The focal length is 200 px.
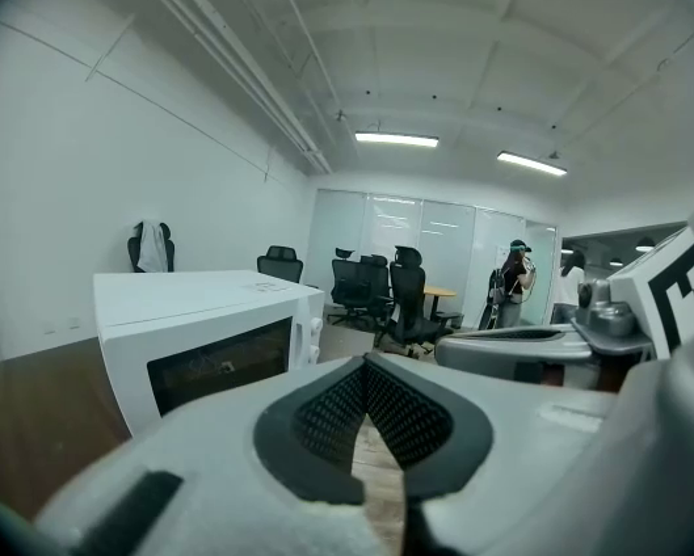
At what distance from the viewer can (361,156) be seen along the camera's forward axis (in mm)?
3480

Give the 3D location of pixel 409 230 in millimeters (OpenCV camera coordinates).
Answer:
(1188, -899, 3557)

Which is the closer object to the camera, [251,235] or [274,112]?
[274,112]

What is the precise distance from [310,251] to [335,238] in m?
0.583

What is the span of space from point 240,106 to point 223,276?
2680 millimetres

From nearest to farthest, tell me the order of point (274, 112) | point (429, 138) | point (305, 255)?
point (274, 112) → point (429, 138) → point (305, 255)

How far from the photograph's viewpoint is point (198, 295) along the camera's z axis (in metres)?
0.291

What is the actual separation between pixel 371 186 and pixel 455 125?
1917 millimetres

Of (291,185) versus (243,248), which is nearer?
(243,248)

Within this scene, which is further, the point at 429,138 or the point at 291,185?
the point at 291,185

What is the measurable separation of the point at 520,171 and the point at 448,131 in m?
1.857

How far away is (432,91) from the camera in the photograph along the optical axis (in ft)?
6.801

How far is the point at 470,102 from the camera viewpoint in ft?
6.657

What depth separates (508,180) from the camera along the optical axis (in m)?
3.031

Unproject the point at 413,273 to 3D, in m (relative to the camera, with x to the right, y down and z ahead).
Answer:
(0.526, -0.033, 1.510)

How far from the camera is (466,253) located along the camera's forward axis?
132.79 inches

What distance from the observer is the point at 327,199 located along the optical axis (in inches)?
151.12

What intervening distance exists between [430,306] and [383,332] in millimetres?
1268

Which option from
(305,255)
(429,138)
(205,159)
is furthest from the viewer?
(305,255)

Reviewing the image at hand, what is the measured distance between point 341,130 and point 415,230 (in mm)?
2403

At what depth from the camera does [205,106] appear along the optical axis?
1369 mm

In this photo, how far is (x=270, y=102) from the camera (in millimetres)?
1723

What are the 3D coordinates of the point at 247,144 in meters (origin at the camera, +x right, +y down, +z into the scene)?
(-1.324, -1.715, 2.121)
